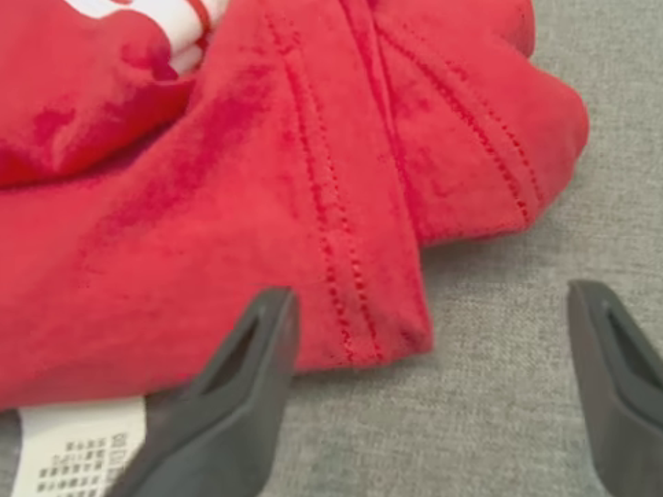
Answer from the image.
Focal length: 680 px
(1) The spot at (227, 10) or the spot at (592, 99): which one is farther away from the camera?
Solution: the spot at (592, 99)
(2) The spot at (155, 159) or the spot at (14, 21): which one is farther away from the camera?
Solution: the spot at (14, 21)
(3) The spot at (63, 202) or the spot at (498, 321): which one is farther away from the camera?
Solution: the spot at (63, 202)
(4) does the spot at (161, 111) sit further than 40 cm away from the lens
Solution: no
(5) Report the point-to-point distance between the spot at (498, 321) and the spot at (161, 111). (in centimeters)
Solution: approx. 9.2 cm
